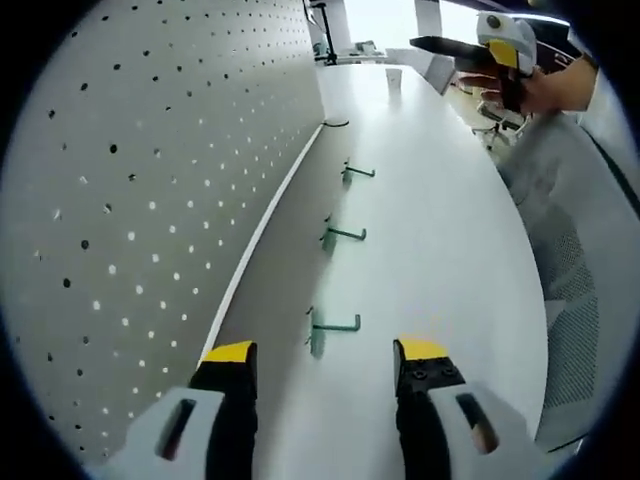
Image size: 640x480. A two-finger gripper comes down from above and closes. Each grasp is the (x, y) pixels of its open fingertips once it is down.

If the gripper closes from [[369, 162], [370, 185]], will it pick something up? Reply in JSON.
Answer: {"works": false, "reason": "slips"}

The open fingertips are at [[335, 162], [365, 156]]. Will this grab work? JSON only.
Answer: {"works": false, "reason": "misses"}

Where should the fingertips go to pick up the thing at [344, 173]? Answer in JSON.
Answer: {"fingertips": [[329, 175], [367, 165]]}

